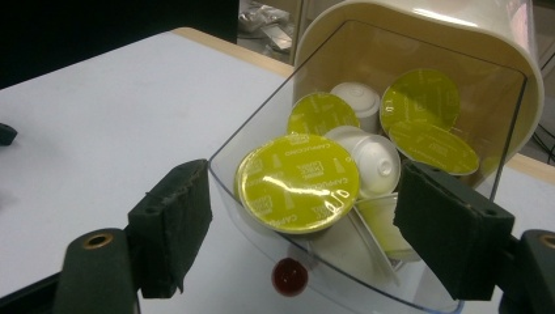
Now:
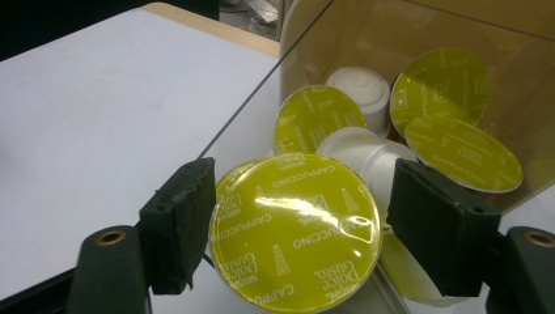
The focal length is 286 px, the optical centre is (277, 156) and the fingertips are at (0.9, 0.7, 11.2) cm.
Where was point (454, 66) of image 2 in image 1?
[430, 82]
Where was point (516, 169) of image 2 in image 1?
[474, 161]
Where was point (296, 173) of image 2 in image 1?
[302, 147]
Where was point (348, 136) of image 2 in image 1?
[344, 131]
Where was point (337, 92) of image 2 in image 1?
[337, 98]
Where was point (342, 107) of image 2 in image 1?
[341, 110]
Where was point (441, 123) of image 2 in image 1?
[419, 127]
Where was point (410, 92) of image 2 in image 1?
[395, 102]
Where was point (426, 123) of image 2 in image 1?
[407, 126]
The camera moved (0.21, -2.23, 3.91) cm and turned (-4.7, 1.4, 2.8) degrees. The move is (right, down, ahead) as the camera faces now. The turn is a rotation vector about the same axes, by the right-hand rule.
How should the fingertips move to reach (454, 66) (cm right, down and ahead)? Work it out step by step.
Match in image 1: (430, 82)
Lens distortion: small
With the camera's turn undone = (430, 82) rotated by (4.7, -1.4, -2.8) degrees = (421, 50)
Parallax in x = 421 - 454 = -33 px
Pixels from centre = 421 - 277 = 144 px
Depth = (focal length × move right - pixels from centre × move ahead) / parallax = (286 × 0.21 - 144 × 3.91) / (-33) = (60.06 - 563.04) / (-33) = -502.98 / (-33) = 15.2 cm
Right of the camera ≈ 9.6 cm
Down from the camera ≈ -4.9 cm
Offset = (right, down, depth) - fingertips = (9.6, -4.9, 15.2) - (0.9, 0.7, 11.2) = (8.7, -5.6, 4.0) cm
Between the fingers? no
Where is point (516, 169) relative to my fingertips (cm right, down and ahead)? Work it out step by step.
Match in image 1: (474, 161)
Lens distortion: small
With the camera's turn undone = (474, 161) rotated by (4.7, -1.4, -2.8) degrees = (464, 128)
Parallax in x = 464 - 516 = -52 px
Pixels from centre = 464 - 277 = 187 px
Depth = (focal length × move right - pixels from centre × move ahead) / parallax = (286 × 0.21 - 187 × 3.91) / (-52) = (60.06 - 731.17) / (-52) = -671.11 / (-52) = 12.9 cm
Right of the camera = (x - centre x) × depth / focal length = (516 - 277) × 12.9 / 286 = 10.8 cm
Down from the camera = (y - centre y) × depth / focal length = (169 - 156) × 12.9 / 286 = 0.6 cm
Offset = (right, down, depth) - fingertips = (10.8, 0.6, 12.9) - (0.9, 0.7, 11.2) = (9.9, -0.1, 1.7) cm
Between the fingers? no
